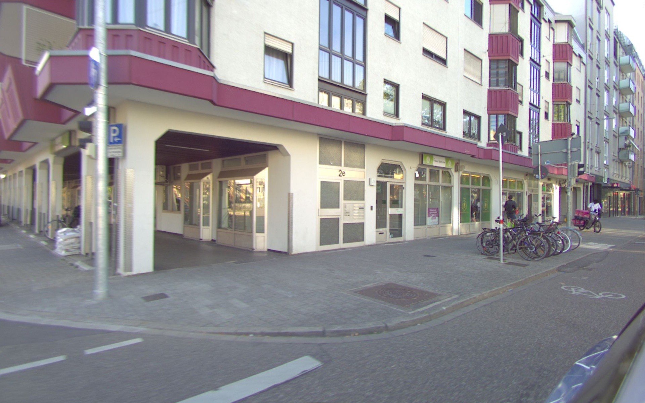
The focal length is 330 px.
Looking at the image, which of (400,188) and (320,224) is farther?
(400,188)

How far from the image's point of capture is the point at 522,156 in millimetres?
16817

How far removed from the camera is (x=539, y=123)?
73.9ft

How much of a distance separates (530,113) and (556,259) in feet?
59.0

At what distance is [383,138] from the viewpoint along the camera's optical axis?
34.9ft

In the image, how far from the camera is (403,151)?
41.1 feet

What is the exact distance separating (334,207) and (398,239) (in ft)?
11.6

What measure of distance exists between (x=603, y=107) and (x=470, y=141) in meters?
31.9

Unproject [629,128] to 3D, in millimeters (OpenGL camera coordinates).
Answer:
(37707, 8021, -40379)

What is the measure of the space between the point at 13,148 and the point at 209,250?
1151cm

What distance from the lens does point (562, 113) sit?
84.6ft

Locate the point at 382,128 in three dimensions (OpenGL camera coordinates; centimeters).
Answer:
(196, 203, -1018)

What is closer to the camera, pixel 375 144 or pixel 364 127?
pixel 364 127

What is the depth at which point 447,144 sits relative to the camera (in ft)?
40.1

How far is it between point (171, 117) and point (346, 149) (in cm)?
531

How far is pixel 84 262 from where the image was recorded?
7766mm

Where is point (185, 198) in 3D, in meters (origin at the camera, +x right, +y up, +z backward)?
(-5.17, -0.04, -13.03)

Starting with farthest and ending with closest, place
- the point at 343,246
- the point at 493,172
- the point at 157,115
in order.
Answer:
the point at 493,172, the point at 343,246, the point at 157,115

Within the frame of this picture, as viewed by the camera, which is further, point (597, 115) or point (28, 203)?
point (597, 115)

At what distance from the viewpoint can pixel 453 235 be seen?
14403 mm

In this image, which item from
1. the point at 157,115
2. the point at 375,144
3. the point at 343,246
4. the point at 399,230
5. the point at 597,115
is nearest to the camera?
the point at 157,115

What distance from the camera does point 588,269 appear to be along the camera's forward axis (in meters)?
8.00

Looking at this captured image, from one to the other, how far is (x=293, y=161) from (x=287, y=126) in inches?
36.7
